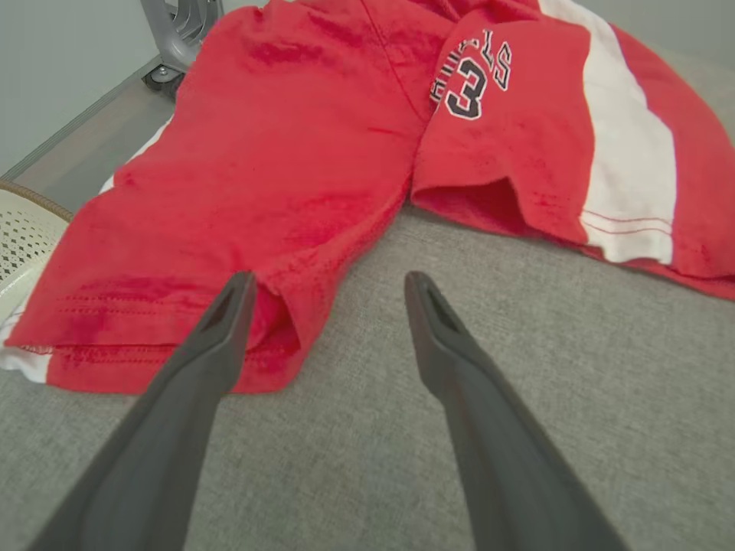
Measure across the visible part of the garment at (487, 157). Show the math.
True span: about 30.0 cm
Endpoints: (65, 233), (716, 116)
Apparent span = sqrt((716 - 65)^2 + (233 - 116)^2) = 661 px
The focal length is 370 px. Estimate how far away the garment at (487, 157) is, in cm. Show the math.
Distance from the camera = focal length * true span / apparent span = 370 * 30.0 / 661 = 16.8 cm
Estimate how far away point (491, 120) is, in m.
0.150
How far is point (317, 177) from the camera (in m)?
0.167
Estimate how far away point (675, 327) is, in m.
0.131
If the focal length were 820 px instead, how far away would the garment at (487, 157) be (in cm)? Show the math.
Distance from the camera = focal length * true span / apparent span = 820 * 30.0 / 661 = 37.2 cm
